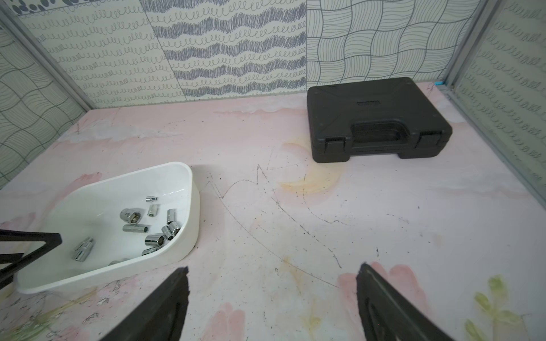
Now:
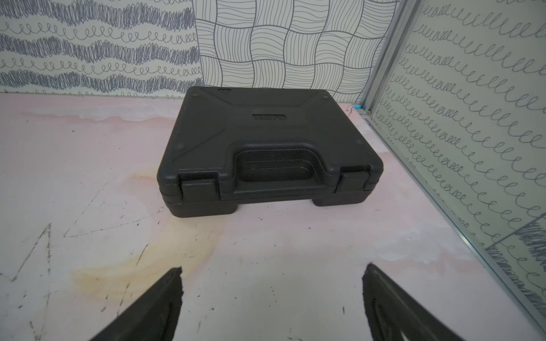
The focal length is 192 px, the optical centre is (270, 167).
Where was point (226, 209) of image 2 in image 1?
[344, 158]
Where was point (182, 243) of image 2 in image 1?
[322, 174]
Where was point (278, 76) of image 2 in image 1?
[365, 66]
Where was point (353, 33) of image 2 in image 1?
[437, 21]
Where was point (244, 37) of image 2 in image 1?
[340, 43]
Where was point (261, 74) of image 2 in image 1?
[350, 67]
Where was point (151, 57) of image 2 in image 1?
[274, 67]
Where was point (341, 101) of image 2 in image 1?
[421, 80]
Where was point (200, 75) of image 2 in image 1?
[305, 74]
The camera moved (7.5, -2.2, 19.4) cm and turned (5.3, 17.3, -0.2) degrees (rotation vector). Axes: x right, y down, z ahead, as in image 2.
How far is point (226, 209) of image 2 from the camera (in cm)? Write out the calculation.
Match in image 1: (344, 158)
Lens distortion: small
With the camera's turn undone = (344, 158) rotated by (-5.3, -17.3, 0.2) degrees = (283, 176)
Disparity in x = 283 - 226 = 57 px
Pixels from centre = 283 - 270 = 13 px
Depth = (focal length · move right - pixels from centre · move ahead) / disparity = (192 · 7.5 - 13 · 19.4) / 57 = (1440 - 252.2) / 57 = 1187.8 / 57 = 20.8 cm
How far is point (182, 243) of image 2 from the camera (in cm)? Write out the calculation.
Match in image 1: (322, 174)
Lens distortion: small
With the camera's turn undone = (322, 174) rotated by (-5.3, -17.3, 0.2) degrees = (263, 192)
Disparity in x = 263 - 182 = 81 px
Pixels from centre = 263 - 270 = -7 px
Depth = (focal length · move right - pixels from centre · move ahead) / disparity = (192 · 7.5 - (-7) · 19.4) / 81 = (1440 - (-135.8)) / 81 = 1575.8 / 81 = 19.5 cm
